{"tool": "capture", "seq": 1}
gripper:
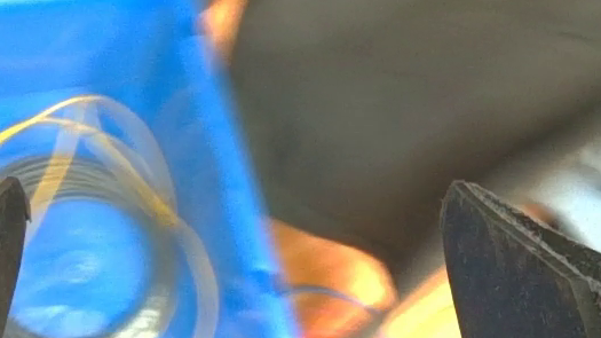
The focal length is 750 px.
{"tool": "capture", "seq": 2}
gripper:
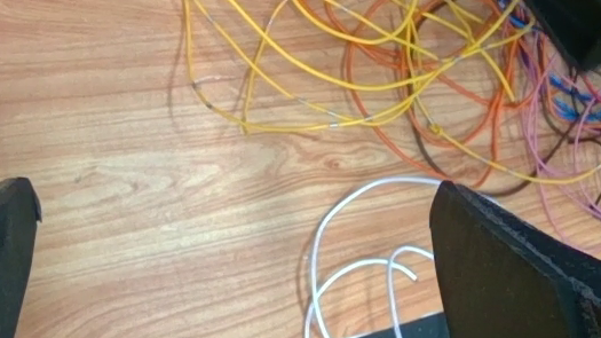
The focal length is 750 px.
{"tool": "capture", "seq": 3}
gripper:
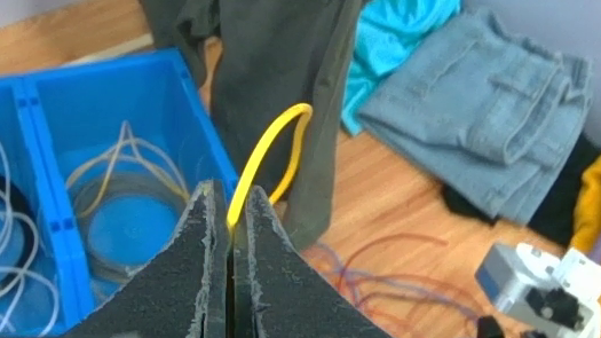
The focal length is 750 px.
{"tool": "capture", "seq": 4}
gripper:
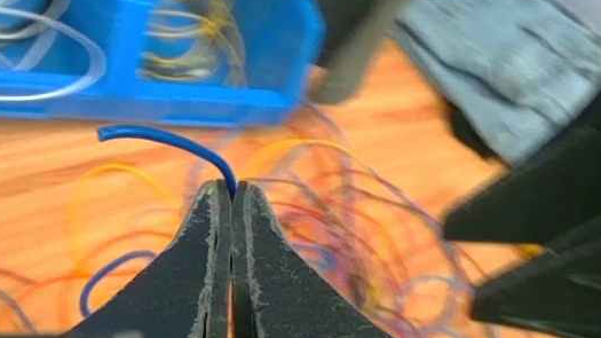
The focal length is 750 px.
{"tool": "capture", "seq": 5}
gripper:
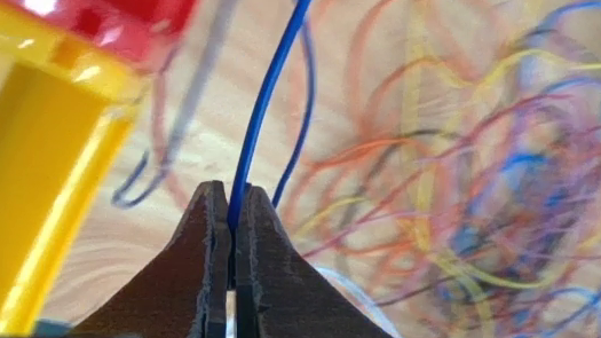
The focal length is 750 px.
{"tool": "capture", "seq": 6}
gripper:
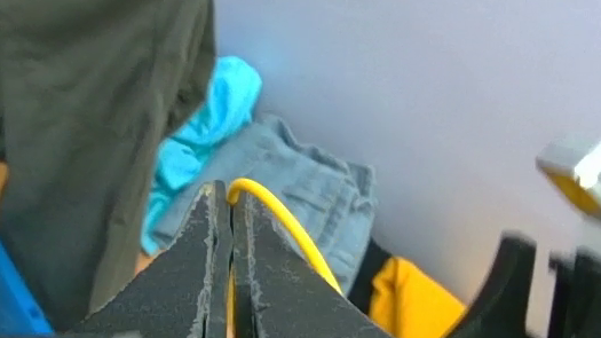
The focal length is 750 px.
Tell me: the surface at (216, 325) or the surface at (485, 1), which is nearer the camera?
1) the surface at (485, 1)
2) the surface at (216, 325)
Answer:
2
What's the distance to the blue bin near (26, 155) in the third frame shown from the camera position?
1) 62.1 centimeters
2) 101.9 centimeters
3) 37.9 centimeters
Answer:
1
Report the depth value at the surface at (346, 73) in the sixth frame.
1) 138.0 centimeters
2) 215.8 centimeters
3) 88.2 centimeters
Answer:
3
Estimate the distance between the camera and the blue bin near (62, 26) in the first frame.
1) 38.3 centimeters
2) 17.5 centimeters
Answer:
1
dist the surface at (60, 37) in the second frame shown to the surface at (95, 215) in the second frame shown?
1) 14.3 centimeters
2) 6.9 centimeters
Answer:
2
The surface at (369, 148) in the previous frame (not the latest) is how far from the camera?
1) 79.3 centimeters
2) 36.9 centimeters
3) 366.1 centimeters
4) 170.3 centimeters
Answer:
2
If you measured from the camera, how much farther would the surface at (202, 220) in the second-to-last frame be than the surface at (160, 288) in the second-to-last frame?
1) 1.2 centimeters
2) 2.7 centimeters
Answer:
2
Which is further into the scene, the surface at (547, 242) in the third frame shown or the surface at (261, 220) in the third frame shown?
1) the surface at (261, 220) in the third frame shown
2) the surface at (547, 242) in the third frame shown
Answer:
2
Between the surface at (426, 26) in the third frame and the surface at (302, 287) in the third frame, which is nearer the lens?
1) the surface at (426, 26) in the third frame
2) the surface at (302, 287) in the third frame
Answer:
2
